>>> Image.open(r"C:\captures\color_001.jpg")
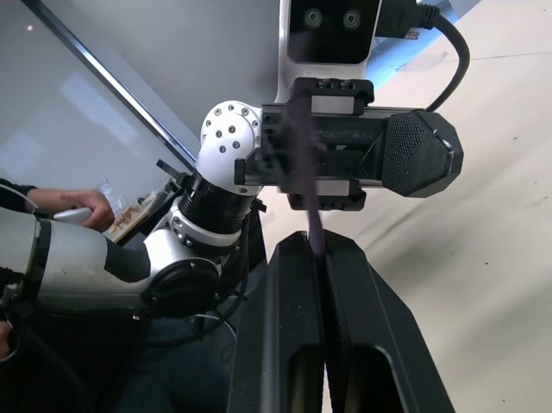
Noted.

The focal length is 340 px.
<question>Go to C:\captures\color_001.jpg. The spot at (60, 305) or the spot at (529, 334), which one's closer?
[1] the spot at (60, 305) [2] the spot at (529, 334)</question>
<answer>2</answer>
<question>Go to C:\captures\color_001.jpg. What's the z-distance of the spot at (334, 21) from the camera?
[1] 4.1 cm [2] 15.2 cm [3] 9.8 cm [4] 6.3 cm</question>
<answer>2</answer>
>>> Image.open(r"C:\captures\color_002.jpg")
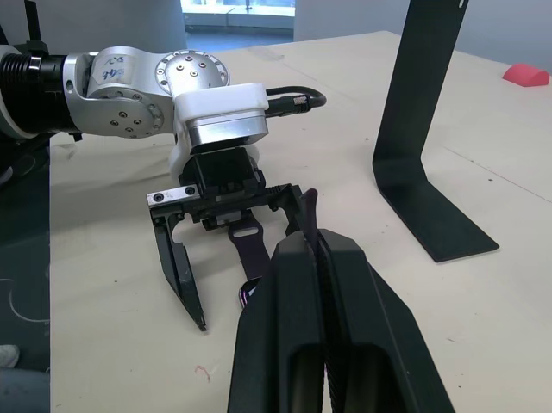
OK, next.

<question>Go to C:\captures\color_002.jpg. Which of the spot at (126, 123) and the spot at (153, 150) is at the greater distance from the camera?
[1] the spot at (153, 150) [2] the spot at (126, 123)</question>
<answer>1</answer>
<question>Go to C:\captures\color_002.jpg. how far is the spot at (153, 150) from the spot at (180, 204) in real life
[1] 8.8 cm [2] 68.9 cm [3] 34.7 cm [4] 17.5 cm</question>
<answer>4</answer>
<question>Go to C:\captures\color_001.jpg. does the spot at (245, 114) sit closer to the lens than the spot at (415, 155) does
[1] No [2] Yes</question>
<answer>1</answer>
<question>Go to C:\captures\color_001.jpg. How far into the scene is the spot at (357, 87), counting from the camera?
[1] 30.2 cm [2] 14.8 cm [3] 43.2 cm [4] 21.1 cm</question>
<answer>2</answer>
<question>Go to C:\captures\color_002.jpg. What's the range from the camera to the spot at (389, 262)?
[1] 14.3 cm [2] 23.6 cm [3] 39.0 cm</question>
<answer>2</answer>
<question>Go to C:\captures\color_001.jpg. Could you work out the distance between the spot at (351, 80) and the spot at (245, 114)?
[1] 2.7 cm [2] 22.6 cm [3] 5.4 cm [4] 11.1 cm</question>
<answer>4</answer>
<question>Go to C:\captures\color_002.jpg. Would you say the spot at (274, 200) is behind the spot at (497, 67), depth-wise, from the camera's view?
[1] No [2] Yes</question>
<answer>1</answer>
